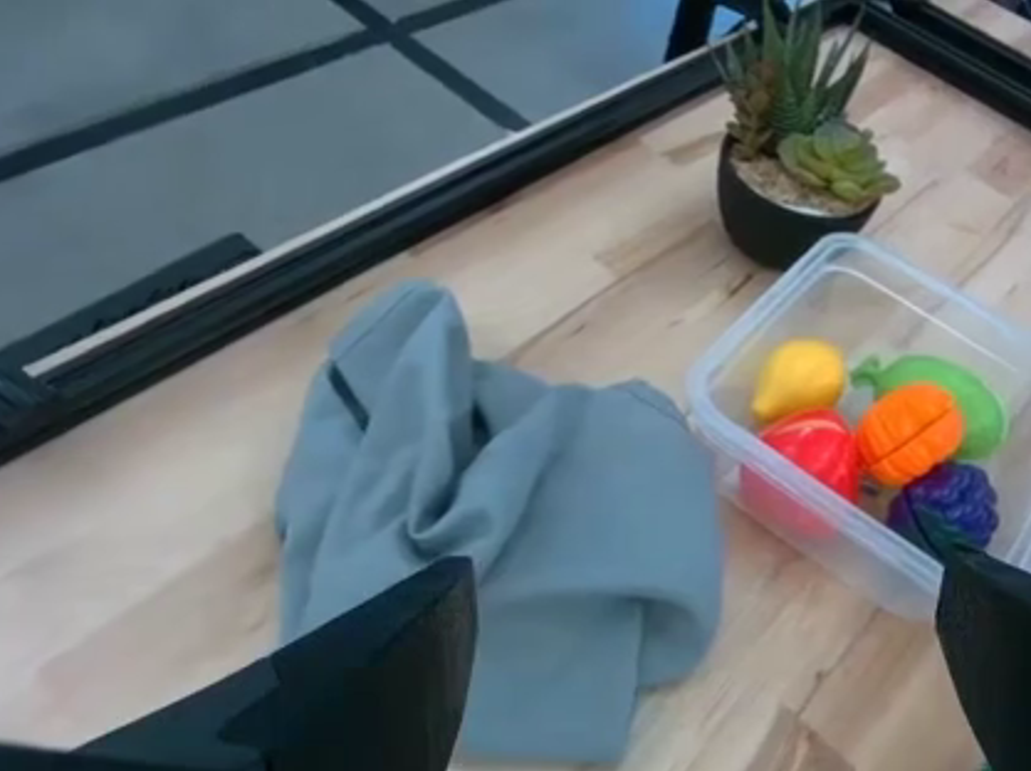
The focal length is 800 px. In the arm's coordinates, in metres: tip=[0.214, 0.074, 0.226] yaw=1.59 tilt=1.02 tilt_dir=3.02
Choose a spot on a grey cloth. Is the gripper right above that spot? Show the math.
Grey cloth: pixel (485, 465)
Going straight down, the gripper lands: below the image
Offset right in the image: about -0.031 m
Offset up in the image: about 0.131 m
Image right, in the arm's axes = (cos(yaw), sin(yaw)) = (cos(1.59), sin(1.59)) = (-0.019, 1.000)
Image up, in the arm's axes = (-sin(yaw), cos(yaw)) = (-1.000, -0.019)
Move = offset right * image right + offset up * image up = -0.031 * (-0.019, 1.000) + 0.131 * (-1.000, -0.019) = (-0.130, -0.033) m
Goal = tip + move = (0.214, 0.074) + (-0.130, -0.033) = (0.084, 0.041) m
Distance to move = sqrt((-0.130)^2 + (-0.033)^2) = 0.134 m
Lined up (within 0.02 m)? 0.134 >= 0.02, so no
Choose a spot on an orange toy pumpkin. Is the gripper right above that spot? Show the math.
Orange toy pumpkin: pixel (908, 428)
Going straight down, the gripper lands: below the image
Offset right in the image: about 0.160 m
Offset up in the image: about 0.185 m
Image right, in the arm's axes = (cos(yaw), sin(yaw)) = (cos(1.59), sin(1.59)) = (-0.019, 1.000)
Image up, in the arm's axes = (-sin(yaw), cos(yaw)) = (-1.000, -0.019)
Move = offset right * image right + offset up * image up = 0.160 * (-0.019, 1.000) + 0.185 * (-1.000, -0.019) = (-0.188, 0.156) m
Goal = tip + move = (0.214, 0.074) + (-0.188, 0.156) = (0.026, 0.230) m
Distance to move = sqrt((-0.188)^2 + 0.156^2) = 0.244 m
Lined up (within 0.02 m)? 0.244 >= 0.02, so no
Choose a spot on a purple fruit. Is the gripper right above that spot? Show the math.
Purple fruit: pixel (953, 497)
Going straight down, the gripper lands: below the image
Offset right in the image: about 0.180 m
Offset up in the image: about 0.156 m
Image right, in the arm's axes = (cos(yaw), sin(yaw)) = (cos(1.59), sin(1.59)) = (-0.019, 1.000)
Image up, in the arm's axes = (-sin(yaw), cos(yaw)) = (-1.000, -0.019)
Move = offset right * image right + offset up * image up = 0.180 * (-0.019, 1.000) + 0.156 * (-1.000, -0.019) = (-0.159, 0.177) m
Goal = tip + move = (0.214, 0.074) + (-0.159, 0.177) = (0.055, 0.251) m
Distance to move = sqrt((-0.159)^2 + 0.177^2) = 0.238 m
Lined up (within 0.02 m)? 0.238 >= 0.02, so no
